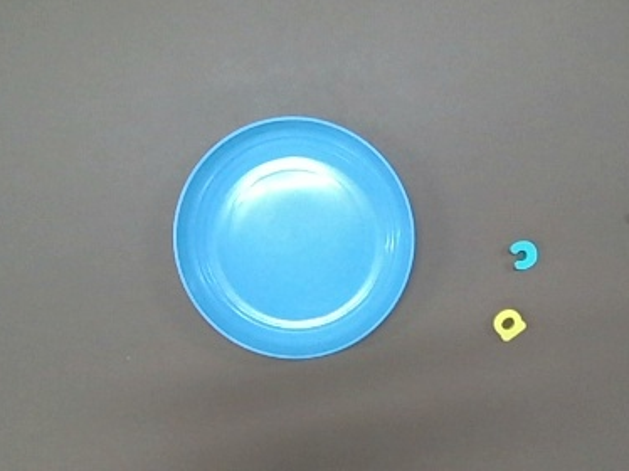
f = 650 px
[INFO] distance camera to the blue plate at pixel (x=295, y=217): 549 mm.
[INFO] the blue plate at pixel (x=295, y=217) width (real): 197 mm.
